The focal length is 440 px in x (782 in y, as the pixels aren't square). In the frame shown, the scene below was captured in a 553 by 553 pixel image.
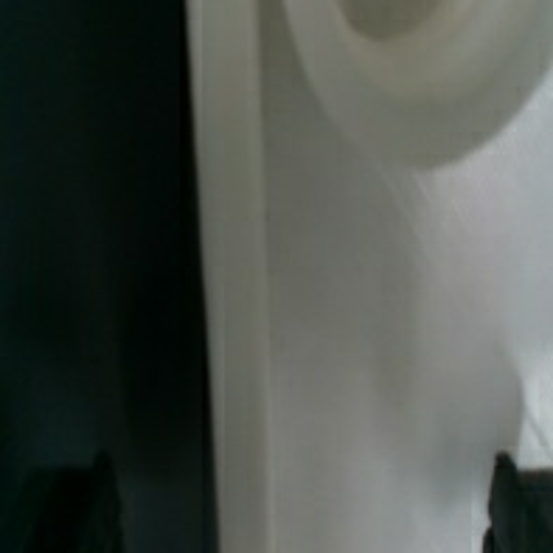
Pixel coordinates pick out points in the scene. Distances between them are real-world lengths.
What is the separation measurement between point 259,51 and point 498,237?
4.7 cm

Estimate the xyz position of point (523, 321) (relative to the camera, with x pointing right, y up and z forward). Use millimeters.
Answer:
(47, -5, 86)

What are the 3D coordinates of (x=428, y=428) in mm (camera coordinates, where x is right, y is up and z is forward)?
(31, -17, 91)

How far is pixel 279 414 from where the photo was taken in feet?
0.295

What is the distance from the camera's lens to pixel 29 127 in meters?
0.077

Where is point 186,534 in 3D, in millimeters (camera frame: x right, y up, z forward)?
(-19, -31, 96)

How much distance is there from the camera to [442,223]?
81 mm

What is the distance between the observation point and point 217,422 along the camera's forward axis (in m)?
0.090

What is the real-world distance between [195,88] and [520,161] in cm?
5.8

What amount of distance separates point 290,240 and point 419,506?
4.4 cm

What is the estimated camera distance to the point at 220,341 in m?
0.086

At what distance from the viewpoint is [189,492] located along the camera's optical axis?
94 millimetres

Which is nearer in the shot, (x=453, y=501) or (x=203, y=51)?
(x=203, y=51)

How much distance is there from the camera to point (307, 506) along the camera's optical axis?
0.095 meters

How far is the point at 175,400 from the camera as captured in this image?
0.292ft

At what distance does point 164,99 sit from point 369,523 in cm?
6.4

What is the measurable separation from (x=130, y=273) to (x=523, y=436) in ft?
0.264

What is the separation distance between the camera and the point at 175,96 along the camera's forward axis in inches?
2.99

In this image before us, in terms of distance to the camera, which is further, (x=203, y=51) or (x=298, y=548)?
(x=298, y=548)

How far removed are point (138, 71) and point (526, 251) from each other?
2.83 inches
